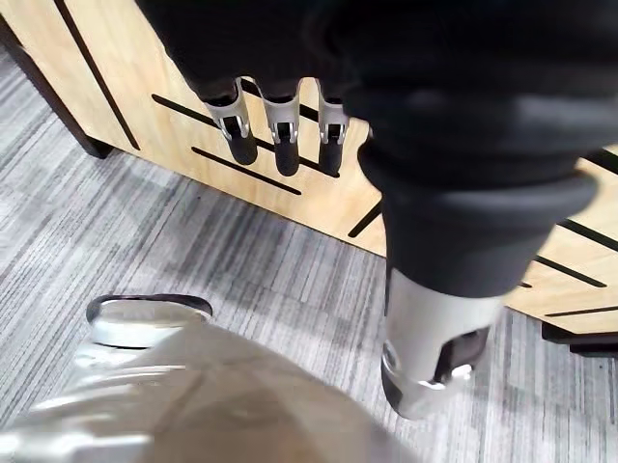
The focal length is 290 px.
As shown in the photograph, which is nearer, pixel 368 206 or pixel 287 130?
pixel 287 130

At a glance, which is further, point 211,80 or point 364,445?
point 364,445

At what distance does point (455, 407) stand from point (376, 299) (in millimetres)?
302

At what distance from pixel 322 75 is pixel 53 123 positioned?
2.989 ft

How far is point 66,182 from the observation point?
0.647 meters

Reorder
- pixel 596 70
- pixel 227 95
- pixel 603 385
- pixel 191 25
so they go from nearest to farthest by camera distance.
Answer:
1. pixel 596 70
2. pixel 191 25
3. pixel 227 95
4. pixel 603 385

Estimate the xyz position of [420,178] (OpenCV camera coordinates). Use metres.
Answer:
(0.021, -0.013, 0.061)

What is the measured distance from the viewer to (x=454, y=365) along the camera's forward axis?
86 millimetres

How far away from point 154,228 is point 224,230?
0.498ft

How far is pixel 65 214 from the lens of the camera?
622mm

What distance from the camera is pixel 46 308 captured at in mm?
546

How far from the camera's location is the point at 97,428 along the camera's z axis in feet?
0.457

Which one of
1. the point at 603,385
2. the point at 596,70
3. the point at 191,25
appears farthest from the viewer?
the point at 603,385

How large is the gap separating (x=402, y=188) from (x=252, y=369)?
18.4cm

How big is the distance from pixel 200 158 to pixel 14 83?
0.596 m

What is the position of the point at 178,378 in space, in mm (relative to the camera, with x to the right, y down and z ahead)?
(-91, 90, 188)

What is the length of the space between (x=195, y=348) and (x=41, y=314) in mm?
512

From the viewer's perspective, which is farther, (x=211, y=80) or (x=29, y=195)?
(x=29, y=195)

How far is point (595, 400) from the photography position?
76.8cm

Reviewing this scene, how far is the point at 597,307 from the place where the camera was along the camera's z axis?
570mm

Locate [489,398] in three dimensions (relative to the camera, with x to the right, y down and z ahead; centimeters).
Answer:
(41.1, 38.6, 70.5)

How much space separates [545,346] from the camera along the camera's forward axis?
0.787 metres

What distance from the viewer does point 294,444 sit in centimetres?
12.4
